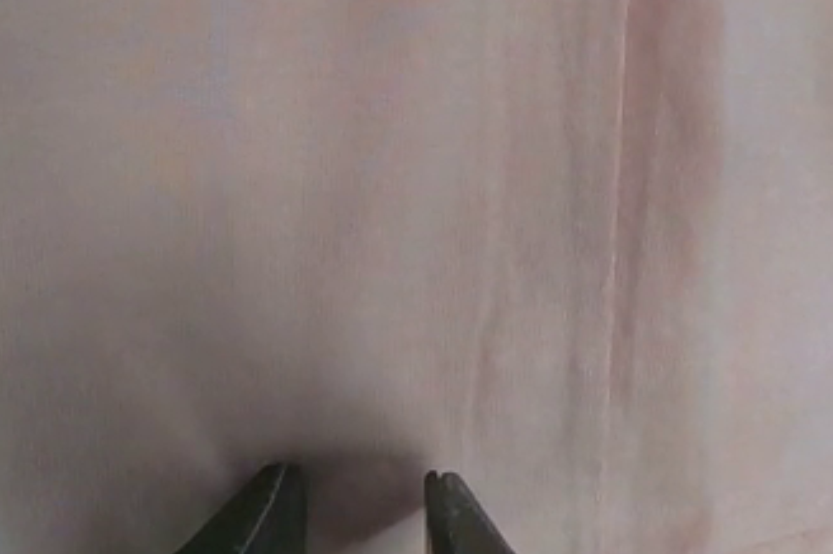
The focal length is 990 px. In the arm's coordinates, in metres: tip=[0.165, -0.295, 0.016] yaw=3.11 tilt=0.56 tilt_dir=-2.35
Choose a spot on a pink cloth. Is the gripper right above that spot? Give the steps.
Pink cloth: at (577, 108)
Where the gripper would land: (341, 461)
Error right in the picture ≈ 0.039 m
Error up in the picture ≈ 0.052 m
Picture right, in the arm's axes = (cos(yaw), sin(yaw)) = (cos(3.11), sin(3.11)) = (-1.000, 0.032)
Picture up, in the arm's axes = (-sin(yaw), cos(yaw)) = (-0.032, -1.000)
Move = error right × picture right + error up × picture up = 0.039 × (-1.000, 0.032) + 0.052 × (-0.032, -1.000) = (-0.041, -0.051) m
Goal = tip + move = (0.165, -0.295) + (-0.041, -0.051) = (0.124, -0.346) m
Length of the move = √((-0.041)² + (-0.051)²) = 0.065 m
Lined up (within 0.02 m)? 0.065 ≥ 0.02, so no
